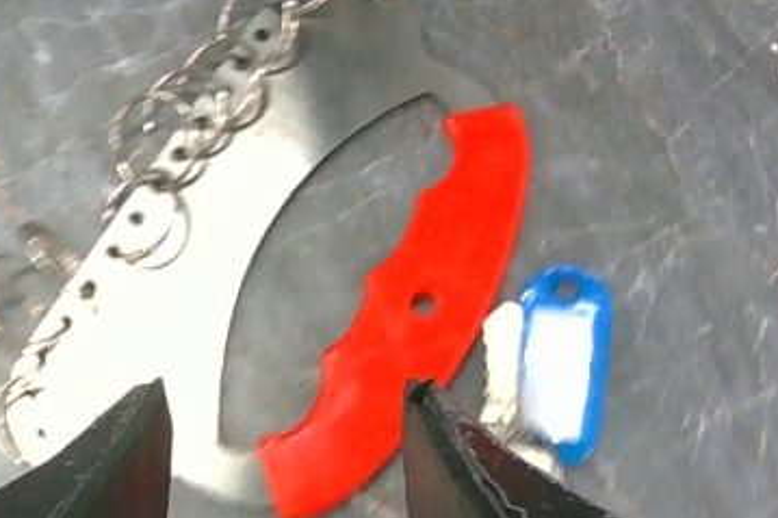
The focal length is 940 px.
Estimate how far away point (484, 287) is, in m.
0.23
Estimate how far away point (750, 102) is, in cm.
24.6
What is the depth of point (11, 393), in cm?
21.5
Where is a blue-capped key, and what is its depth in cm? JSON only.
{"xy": [564, 293], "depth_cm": 22.5}
